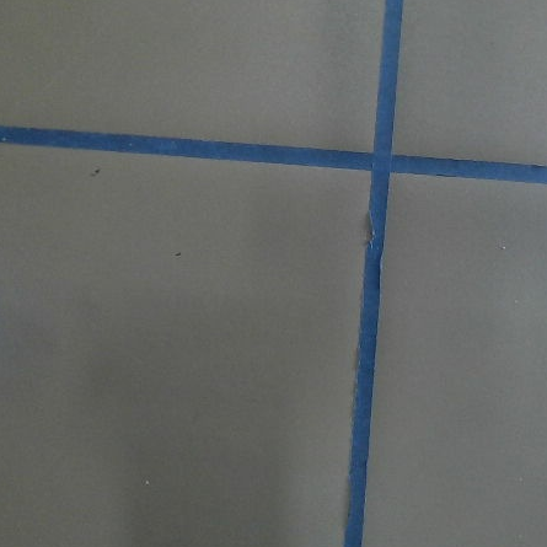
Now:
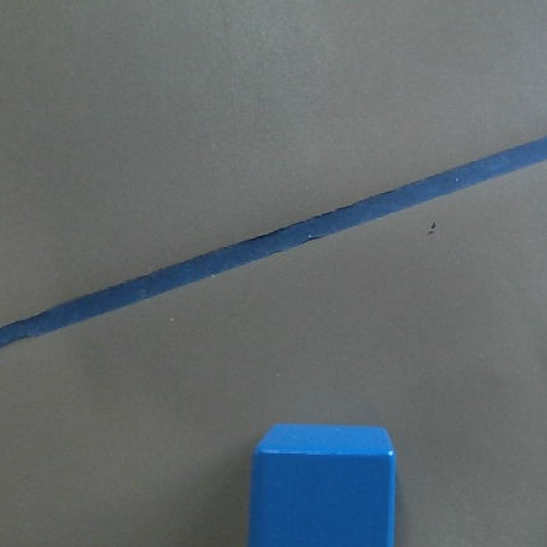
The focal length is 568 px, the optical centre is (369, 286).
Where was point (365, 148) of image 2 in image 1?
[73, 92]
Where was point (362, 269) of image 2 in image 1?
[30, 179]
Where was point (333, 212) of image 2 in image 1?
[29, 129]
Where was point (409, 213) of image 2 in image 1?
[83, 153]
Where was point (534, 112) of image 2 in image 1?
[211, 119]
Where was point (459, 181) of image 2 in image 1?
[131, 146]
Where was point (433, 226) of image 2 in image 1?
[96, 171]
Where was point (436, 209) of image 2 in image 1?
[105, 159]
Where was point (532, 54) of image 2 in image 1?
[232, 75]
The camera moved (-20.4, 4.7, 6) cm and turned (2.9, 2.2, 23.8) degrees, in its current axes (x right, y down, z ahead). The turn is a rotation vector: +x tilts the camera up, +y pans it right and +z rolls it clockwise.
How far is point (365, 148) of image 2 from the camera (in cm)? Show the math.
Same point in image 1: (73, 92)
Lens distortion: small
With the camera's turn undone = (73, 92) rotated by (-2.9, -2.2, -23.8) degrees = (0, 260)
Shift in x = 0 - 365 = -365 px
Pixels from centre = 0 - 369 = -369 px
Depth = (focal length * move right - pixels from centre * move ahead) / shift = (568 * (-20.4) - (-369) * 6) / (-365) = (-11587.2 - (-2214)) / (-365) = -9373.2 / (-365) = 25.7 cm
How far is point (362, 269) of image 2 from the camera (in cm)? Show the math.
Same point in image 1: (30, 179)
Lens distortion: small
With the camera's turn undone = (30, 179) rotated by (-2.9, -2.2, -23.8) degrees = (-8, 359)
Shift in x = -8 - 362 = -370 px
Pixels from centre = -8 - 369 = -377 px
Depth = (focal length * move right - pixels from centre * move ahead) / shift = (568 * (-20.4) - (-377) * 6) / (-370) = (-11587.2 - (-2262)) / (-370) = -9325.2 / (-370) = 25.2 cm
